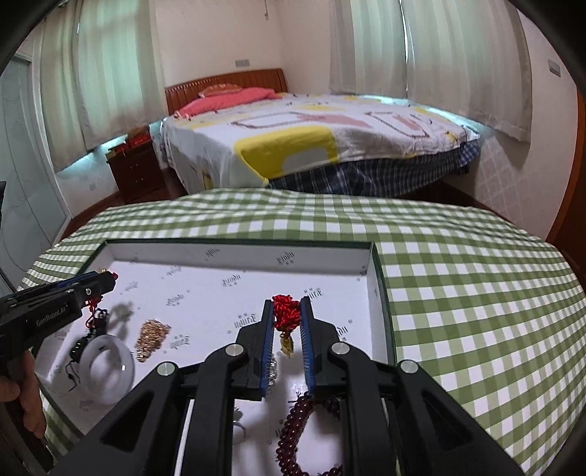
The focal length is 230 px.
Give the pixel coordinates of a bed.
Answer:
(329, 135)

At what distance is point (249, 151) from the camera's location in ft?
1.19

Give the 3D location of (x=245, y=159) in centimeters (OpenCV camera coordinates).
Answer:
(-6.9, -16.1, 36.3)

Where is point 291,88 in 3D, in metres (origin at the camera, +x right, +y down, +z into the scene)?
(0.076, -1.930, 2.128)

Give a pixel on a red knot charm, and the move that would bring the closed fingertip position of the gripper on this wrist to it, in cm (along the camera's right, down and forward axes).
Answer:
[286,312], offset (0.0, -0.5, -1.8)

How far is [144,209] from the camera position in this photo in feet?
1.15

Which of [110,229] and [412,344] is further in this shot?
[110,229]

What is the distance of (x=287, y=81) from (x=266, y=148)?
8.338 feet

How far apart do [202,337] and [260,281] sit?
2.87 inches

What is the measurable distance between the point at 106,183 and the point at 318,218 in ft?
8.19

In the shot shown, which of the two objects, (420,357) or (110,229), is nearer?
(420,357)

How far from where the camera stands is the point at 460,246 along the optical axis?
0.682 feet

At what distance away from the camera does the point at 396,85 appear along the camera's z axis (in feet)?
3.60

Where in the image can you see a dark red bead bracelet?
[296,428]

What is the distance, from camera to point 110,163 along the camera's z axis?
1398 millimetres

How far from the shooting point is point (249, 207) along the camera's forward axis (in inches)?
12.97

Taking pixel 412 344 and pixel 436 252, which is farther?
pixel 436 252

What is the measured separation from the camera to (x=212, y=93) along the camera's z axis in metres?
1.60

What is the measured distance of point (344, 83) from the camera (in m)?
1.45

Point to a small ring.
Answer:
[240, 435]

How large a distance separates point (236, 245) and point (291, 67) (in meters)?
2.73

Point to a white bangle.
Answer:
[106, 366]
